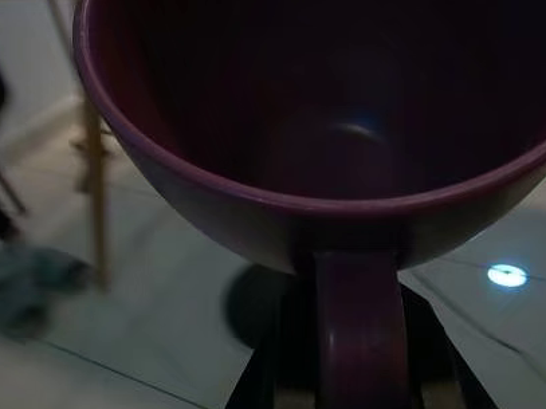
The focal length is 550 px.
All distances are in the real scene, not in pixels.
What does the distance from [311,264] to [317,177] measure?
0.239 ft

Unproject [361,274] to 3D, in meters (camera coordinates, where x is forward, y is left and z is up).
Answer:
(0.076, -0.013, -0.010)

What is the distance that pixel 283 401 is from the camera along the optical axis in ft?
0.225

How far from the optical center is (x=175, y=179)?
7.2cm

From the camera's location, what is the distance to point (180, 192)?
0.078m

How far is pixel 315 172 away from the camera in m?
0.155

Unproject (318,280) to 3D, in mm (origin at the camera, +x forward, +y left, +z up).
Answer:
(78, -7, -11)

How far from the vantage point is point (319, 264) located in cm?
7.9

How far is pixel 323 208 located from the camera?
65 millimetres

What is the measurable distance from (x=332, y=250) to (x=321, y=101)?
0.290 ft

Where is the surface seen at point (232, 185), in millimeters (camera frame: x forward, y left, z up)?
(69, 5, 2)

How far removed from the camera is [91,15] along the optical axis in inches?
3.31

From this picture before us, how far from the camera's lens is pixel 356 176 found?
15.2 centimetres

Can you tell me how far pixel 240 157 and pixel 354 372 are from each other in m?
0.093

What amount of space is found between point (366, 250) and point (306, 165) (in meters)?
0.082

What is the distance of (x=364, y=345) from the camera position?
0.069m
